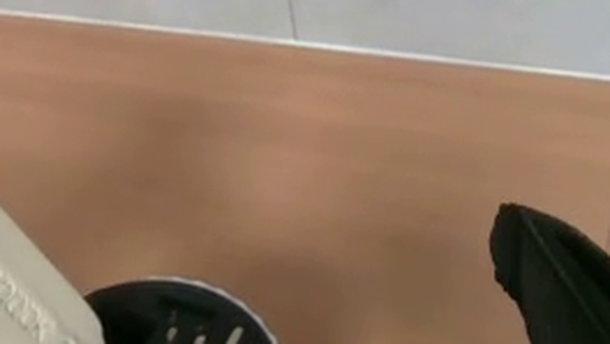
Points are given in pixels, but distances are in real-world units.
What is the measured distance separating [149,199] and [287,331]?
0.20 meters

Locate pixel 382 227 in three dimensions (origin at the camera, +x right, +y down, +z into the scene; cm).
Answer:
(6.0, 4.6, 63.9)

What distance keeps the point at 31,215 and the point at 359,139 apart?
0.32m

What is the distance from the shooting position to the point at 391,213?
25.52 inches

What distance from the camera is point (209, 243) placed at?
64.9 centimetres

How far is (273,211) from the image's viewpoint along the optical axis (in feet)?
2.19

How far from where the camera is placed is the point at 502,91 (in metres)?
0.70

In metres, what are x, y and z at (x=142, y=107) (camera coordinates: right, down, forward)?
(-0.172, -0.068, 0.787)

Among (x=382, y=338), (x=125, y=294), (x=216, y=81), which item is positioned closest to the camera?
(x=125, y=294)

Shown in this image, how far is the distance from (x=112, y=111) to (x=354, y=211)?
29.7 centimetres

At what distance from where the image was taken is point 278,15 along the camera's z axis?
76.1 cm

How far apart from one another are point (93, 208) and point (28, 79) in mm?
245

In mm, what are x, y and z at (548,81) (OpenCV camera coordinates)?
(198, -73, 692)

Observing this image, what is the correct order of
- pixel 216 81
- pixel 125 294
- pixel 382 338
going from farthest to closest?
1. pixel 216 81
2. pixel 382 338
3. pixel 125 294

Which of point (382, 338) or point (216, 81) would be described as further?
point (216, 81)

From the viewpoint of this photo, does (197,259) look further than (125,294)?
Yes

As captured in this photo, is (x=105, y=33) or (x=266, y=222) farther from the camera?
(x=105, y=33)

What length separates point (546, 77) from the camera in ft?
2.29

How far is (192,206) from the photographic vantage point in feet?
2.24

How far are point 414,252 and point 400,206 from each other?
4.9cm

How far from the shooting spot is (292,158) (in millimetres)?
708

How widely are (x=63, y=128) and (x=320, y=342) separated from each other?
15.18 inches

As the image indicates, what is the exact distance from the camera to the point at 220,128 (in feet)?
2.45
